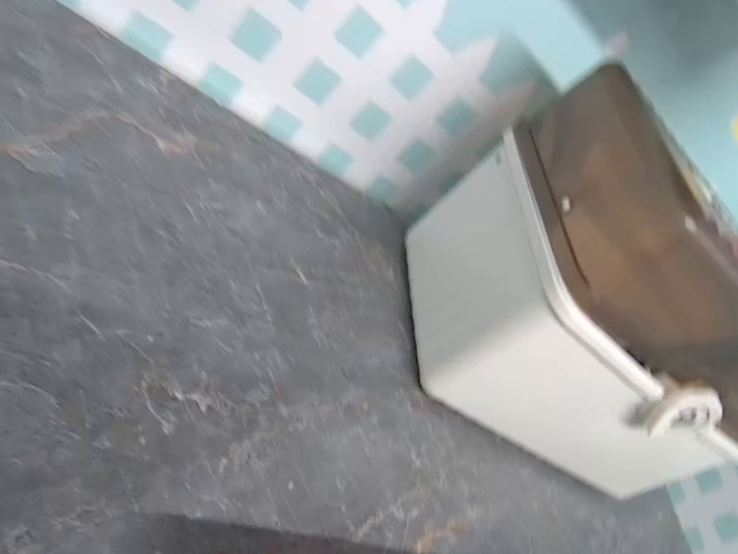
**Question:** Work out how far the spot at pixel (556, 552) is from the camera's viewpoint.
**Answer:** 49.2 centimetres

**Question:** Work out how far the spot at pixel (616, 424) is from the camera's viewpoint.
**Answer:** 47.9 centimetres

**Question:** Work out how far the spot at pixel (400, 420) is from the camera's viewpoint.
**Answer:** 43.6 centimetres

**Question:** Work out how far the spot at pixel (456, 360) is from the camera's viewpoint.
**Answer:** 44.5 centimetres

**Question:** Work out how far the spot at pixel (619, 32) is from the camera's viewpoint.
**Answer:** 53.6 centimetres

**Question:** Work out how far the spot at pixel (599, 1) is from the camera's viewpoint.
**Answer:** 51.2 centimetres

